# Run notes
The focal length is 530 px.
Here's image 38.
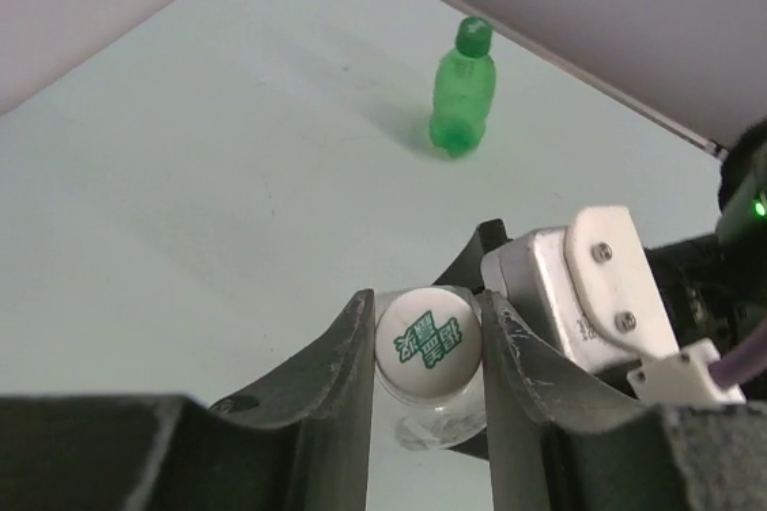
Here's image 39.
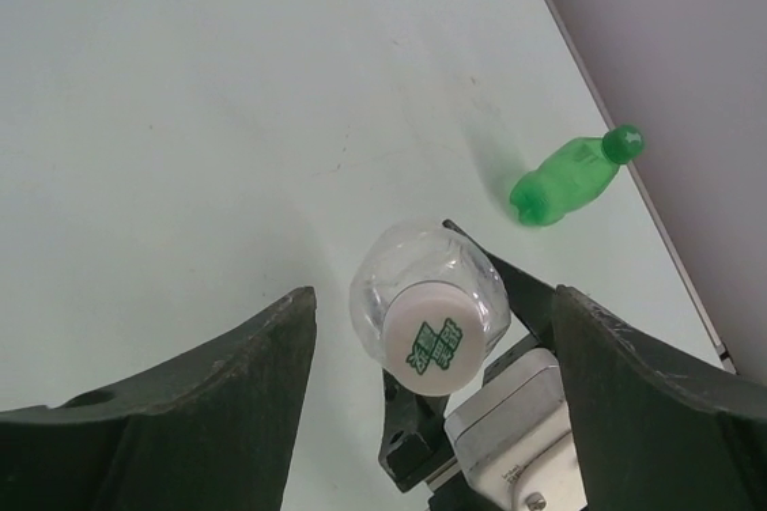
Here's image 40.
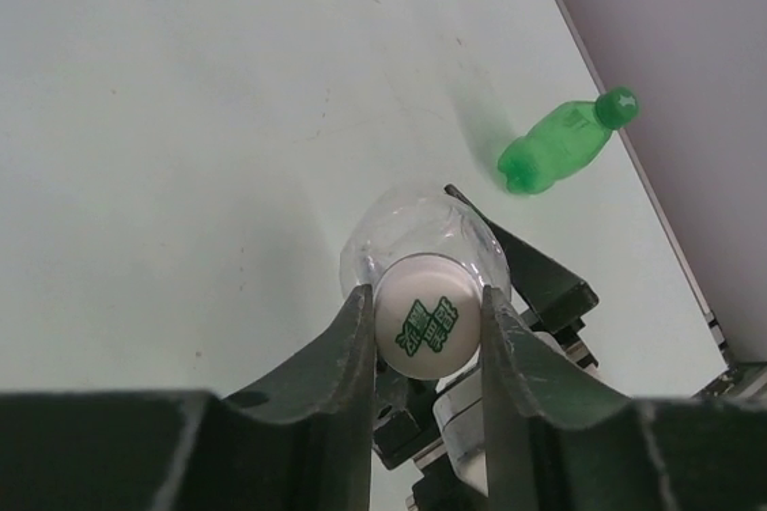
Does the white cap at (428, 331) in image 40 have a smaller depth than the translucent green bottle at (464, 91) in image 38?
Yes
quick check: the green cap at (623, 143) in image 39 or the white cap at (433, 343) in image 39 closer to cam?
The white cap
